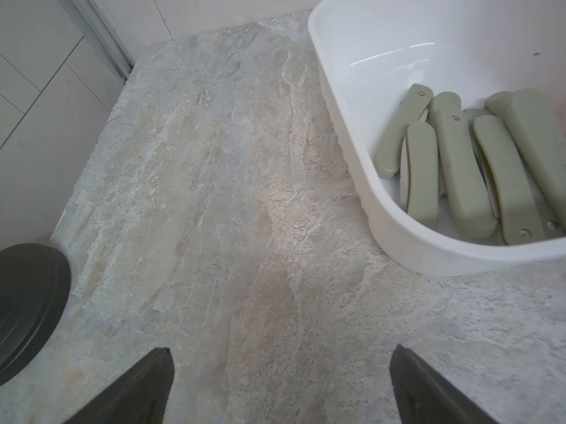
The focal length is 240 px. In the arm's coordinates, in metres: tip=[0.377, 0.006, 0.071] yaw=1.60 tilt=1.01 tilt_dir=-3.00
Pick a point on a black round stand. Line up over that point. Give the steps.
Black round stand: pixel (7, 315)
Going straight down, the gripper lands at: (301, 360)
Gap right in the image ≈ -0.221 m
Gap up in the image ≈ 0.029 m
Image right, in the arm's axes = (cos(yaw), sin(yaw)) = (cos(1.60), sin(1.60)) = (-0.029, 1.000)
Image up, in the arm's axes = (-sin(yaw), cos(yaw)) = (-1.000, -0.029)
Move = gap right * image right + gap up * image up = -0.221 * (-0.029, 1.000) + 0.029 * (-1.000, -0.029) = (-0.023, -0.222) m
Target = tip + move = (0.377, 0.006) + (-0.023, -0.222) = (0.354, -0.216) m
Distance to move = sqrt((-0.023)^2 + (-0.222)^2) = 0.223 m
Lined up before the move (within 0.02 m)? 0.223 >= 0.02, so no
